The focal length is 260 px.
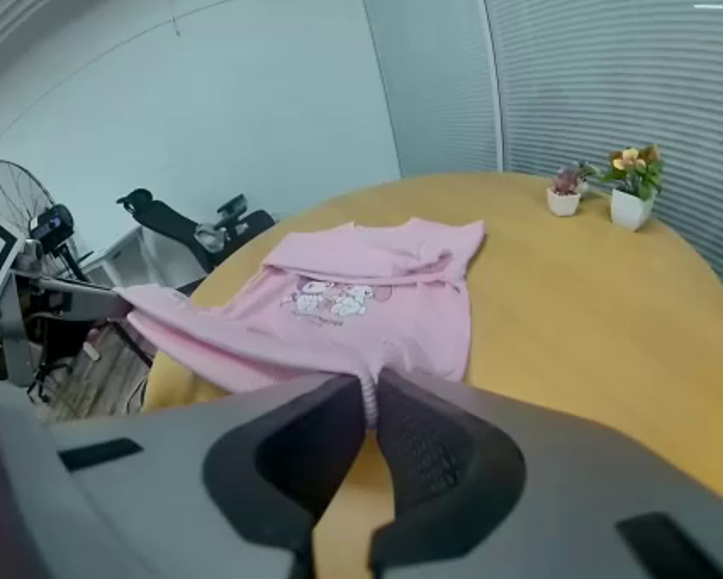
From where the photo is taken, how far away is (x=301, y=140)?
170.3 centimetres

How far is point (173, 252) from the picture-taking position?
194.8cm

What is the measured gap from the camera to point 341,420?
0.100 metres

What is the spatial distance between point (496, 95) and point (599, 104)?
424mm

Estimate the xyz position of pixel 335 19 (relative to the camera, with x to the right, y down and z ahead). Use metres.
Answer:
(-0.219, -1.880, 1.207)

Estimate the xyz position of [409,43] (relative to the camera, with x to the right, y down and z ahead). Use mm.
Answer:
(260, -1354, 1011)

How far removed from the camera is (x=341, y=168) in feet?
6.165

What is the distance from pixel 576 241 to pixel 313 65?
1976 millimetres

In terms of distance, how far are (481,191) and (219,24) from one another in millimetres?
2146

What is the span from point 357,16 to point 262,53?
0.747m

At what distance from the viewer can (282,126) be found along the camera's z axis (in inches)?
63.84

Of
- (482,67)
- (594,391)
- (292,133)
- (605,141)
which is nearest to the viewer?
(594,391)

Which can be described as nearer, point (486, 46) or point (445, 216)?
point (445, 216)

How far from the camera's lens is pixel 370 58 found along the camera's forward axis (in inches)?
54.90

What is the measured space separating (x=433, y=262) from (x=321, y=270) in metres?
0.191

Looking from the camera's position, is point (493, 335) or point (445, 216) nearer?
point (493, 335)

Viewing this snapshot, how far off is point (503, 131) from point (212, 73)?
6.439ft

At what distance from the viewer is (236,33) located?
3.834 feet

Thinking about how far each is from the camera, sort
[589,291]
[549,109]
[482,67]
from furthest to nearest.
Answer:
[482,67], [549,109], [589,291]

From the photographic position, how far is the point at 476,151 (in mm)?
1035

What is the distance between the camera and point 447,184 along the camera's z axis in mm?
684

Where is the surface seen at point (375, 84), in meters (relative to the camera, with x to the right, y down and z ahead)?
(0.093, -1.501, 1.511)
